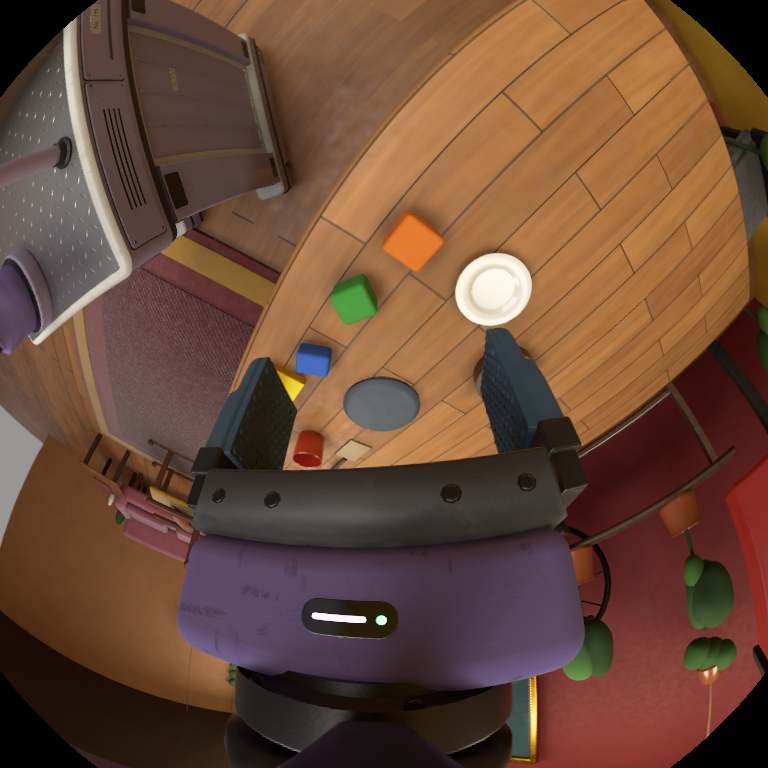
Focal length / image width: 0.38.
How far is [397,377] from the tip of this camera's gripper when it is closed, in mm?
517

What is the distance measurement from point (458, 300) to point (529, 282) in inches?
5.54

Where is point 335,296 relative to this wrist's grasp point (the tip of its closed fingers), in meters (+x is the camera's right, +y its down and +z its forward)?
(-0.077, -0.138, 0.319)

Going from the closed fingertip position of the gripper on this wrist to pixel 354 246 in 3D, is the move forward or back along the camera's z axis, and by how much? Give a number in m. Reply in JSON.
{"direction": "forward", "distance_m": 0.309}

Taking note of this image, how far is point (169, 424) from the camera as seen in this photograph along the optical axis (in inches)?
81.43

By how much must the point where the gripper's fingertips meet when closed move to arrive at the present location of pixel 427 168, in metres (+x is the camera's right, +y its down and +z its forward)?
(0.067, -0.319, 0.215)

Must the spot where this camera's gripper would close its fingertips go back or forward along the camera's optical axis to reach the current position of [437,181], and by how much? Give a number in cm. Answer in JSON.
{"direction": "forward", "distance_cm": 22.9}

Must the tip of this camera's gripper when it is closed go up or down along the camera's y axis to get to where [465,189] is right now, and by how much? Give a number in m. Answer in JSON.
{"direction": "up", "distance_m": 0.298}

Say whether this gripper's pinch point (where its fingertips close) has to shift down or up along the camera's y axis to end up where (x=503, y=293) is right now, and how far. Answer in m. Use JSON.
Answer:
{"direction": "up", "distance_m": 0.164}

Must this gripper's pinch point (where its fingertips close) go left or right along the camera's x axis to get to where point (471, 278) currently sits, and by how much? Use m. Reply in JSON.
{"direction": "right", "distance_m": 0.154}

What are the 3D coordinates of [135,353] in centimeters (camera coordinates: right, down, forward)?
(-176.0, -21.6, 150.4)

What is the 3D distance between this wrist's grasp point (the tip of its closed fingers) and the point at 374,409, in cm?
56.7

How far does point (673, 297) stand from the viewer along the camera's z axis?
43.9 centimetres

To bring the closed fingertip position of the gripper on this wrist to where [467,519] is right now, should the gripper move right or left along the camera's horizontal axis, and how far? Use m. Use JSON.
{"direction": "right", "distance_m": 0.020}

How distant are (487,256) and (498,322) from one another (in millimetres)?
141

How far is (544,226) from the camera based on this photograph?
393mm

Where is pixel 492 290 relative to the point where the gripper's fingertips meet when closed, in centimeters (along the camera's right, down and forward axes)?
(20.1, -16.7, 35.4)

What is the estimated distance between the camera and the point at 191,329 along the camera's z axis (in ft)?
4.58

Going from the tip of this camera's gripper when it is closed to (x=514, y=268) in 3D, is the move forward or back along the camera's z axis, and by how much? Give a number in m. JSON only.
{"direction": "forward", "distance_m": 0.313}
